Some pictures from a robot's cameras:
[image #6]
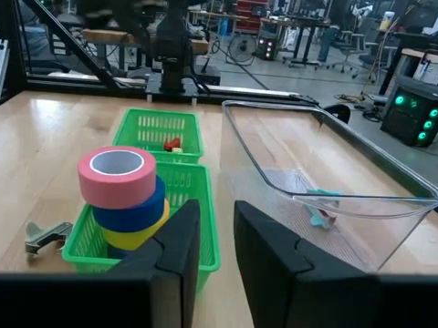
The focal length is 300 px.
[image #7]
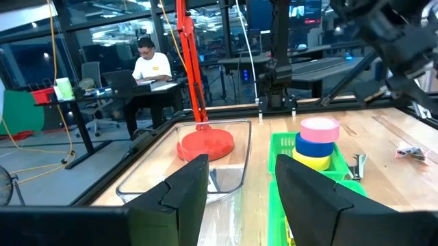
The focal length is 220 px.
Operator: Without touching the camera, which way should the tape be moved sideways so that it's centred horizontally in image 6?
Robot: right
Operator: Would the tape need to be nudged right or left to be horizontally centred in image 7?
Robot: left
